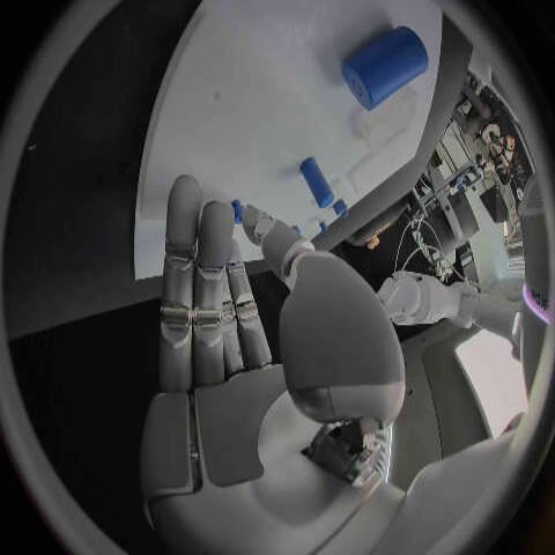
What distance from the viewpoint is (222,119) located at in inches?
2.60

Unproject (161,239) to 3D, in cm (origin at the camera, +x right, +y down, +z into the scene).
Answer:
(-10.5, -2.8, 12.1)

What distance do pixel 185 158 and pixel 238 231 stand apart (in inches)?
4.80

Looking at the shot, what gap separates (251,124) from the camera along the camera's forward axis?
0.078 meters

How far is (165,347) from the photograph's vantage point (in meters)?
0.067

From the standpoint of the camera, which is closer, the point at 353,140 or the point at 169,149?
the point at 169,149

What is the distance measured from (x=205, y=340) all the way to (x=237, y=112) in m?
0.107

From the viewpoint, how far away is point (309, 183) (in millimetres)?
125

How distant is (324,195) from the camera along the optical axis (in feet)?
0.389

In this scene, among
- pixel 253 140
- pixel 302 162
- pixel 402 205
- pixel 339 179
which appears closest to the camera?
pixel 253 140

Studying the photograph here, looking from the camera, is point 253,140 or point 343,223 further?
point 343,223

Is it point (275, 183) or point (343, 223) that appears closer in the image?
point (275, 183)

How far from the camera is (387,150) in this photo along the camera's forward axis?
168 mm

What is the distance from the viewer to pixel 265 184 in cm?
13.6

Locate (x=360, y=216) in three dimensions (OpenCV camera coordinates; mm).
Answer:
(303, -169, 477)

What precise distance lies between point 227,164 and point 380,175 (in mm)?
294

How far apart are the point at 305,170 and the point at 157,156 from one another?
0.116 metres

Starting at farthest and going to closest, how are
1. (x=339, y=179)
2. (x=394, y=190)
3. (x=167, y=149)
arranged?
1. (x=394, y=190)
2. (x=339, y=179)
3. (x=167, y=149)

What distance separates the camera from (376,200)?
0.389 metres

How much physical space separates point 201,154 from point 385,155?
0.260m

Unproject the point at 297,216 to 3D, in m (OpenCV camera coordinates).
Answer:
(0.040, -0.080, 0.246)

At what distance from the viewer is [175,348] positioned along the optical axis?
0.226ft

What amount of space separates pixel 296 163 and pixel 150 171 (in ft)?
0.392
